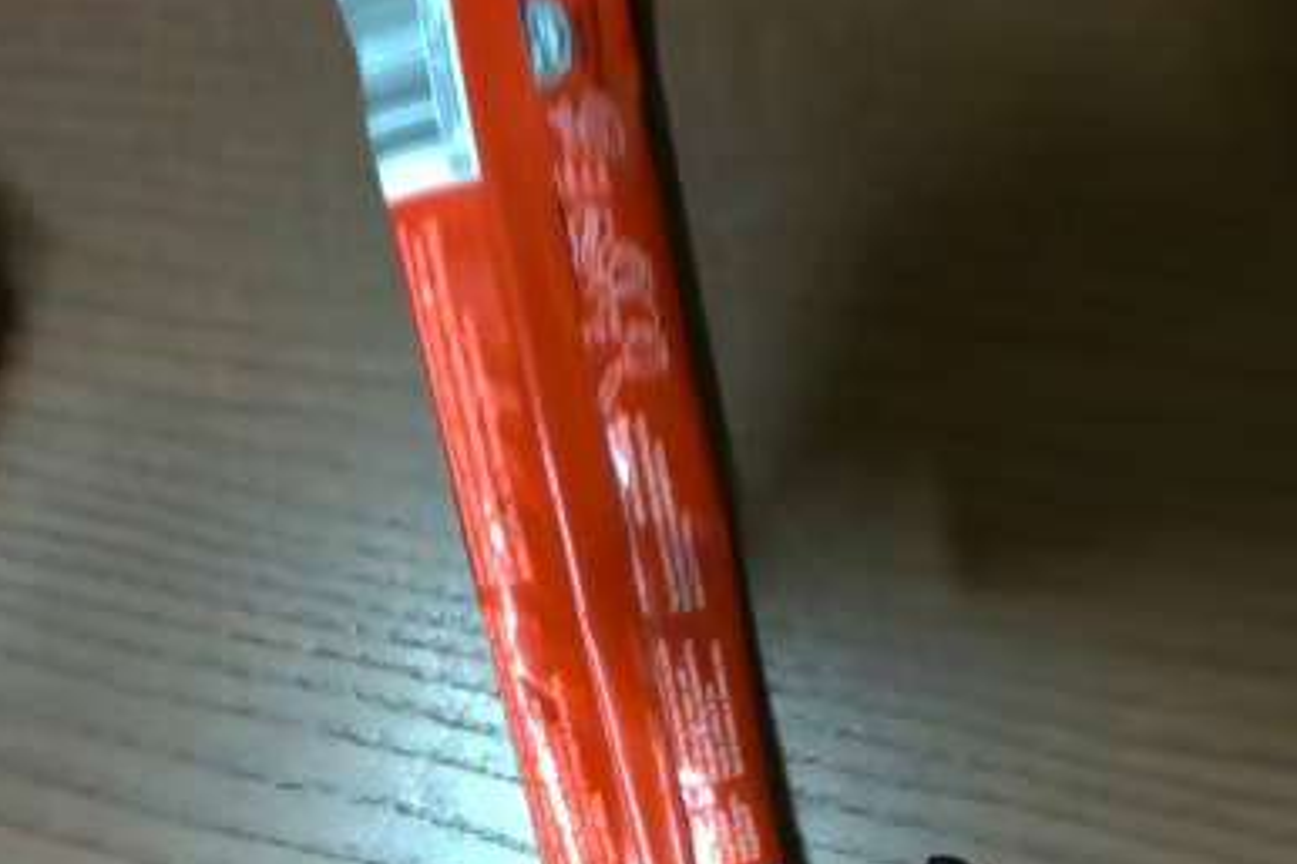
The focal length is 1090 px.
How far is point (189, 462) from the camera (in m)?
0.137
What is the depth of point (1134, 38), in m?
0.112
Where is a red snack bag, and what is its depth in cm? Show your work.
Pixel: (502, 105)
Edges: (472, 549), (717, 493)
Apparent size = √((717 - 472)² + (549 - 493)²) = 251 px
Real size ≈ 2.8 cm
Distance = focal length × real size / apparent size = 1090 × 2.8 / 251 = 12.2 cm
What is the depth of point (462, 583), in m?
0.136
